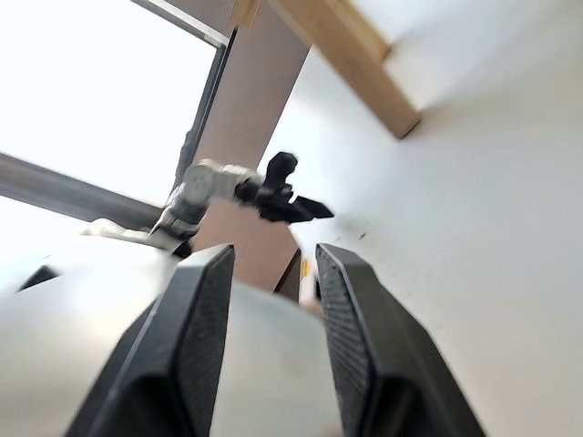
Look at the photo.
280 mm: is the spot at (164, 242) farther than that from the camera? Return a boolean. true
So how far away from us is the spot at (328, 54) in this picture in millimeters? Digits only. 289
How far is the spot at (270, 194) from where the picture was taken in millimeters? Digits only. 424
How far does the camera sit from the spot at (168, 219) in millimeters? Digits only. 488
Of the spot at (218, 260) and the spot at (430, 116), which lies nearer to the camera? spot at (218, 260)
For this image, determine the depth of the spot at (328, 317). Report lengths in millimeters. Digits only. 88
